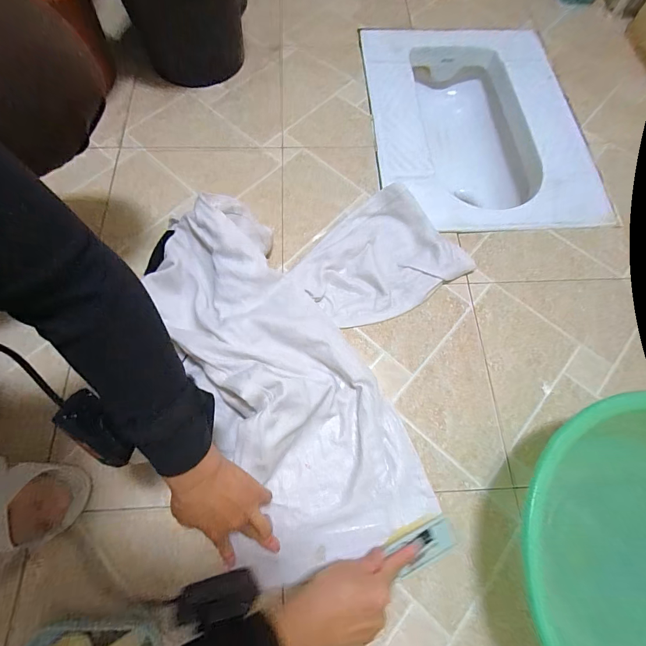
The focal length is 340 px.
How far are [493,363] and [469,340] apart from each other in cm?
4.7

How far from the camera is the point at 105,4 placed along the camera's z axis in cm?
65.9

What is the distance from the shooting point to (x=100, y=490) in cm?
42.5

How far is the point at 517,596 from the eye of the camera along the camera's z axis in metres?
0.40

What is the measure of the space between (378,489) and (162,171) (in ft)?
2.06

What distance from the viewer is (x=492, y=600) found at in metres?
0.40

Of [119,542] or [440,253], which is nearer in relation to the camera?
[119,542]

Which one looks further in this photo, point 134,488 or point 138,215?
point 138,215

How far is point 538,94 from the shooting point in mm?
714

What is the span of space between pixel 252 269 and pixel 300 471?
0.28 m

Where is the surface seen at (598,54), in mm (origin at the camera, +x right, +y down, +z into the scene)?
(610, -594, 759)

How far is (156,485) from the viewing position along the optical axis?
43.1 centimetres

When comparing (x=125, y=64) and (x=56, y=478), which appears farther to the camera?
(x=125, y=64)

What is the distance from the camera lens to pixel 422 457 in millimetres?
452

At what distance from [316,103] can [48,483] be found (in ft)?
2.51

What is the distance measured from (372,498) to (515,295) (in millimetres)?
380

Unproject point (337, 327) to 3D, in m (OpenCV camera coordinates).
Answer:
(0.022, 0.007, 0.505)

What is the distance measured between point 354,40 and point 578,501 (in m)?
0.97

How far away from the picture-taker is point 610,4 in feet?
2.65

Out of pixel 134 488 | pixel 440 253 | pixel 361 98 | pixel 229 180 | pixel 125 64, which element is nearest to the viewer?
pixel 134 488

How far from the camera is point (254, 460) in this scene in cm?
41.3

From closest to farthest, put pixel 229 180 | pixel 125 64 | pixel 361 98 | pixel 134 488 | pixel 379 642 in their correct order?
pixel 379 642, pixel 134 488, pixel 229 180, pixel 361 98, pixel 125 64

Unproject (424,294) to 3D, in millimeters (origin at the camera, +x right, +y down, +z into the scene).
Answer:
(159, -44, 537)
